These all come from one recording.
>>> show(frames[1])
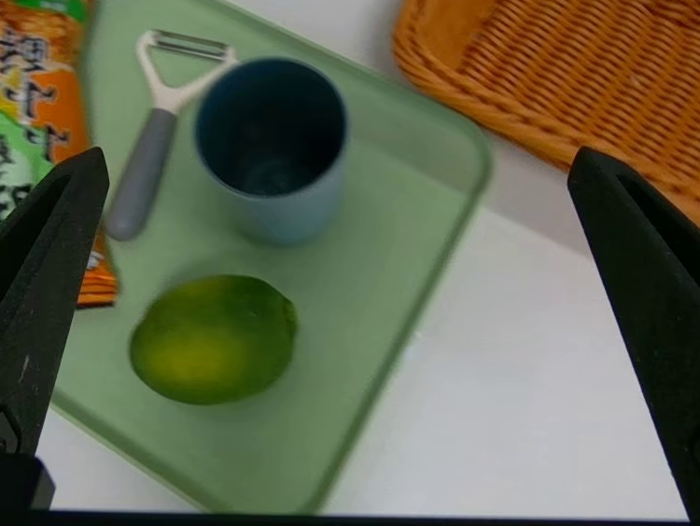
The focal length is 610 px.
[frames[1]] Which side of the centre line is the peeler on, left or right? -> Left.
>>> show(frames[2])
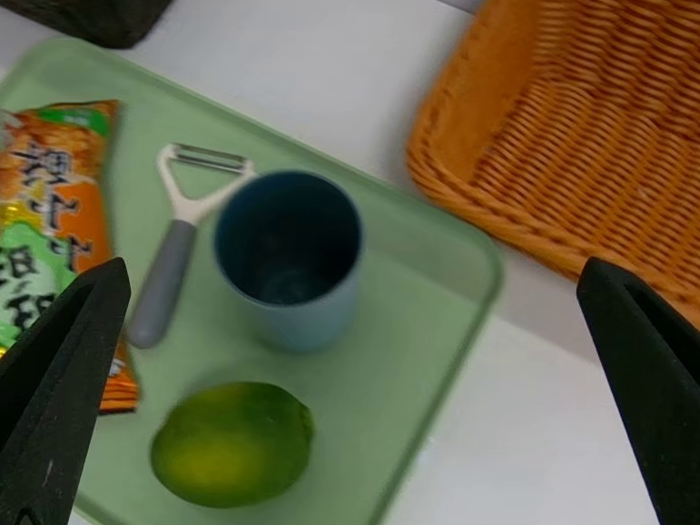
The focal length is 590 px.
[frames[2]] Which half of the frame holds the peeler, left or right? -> Left.
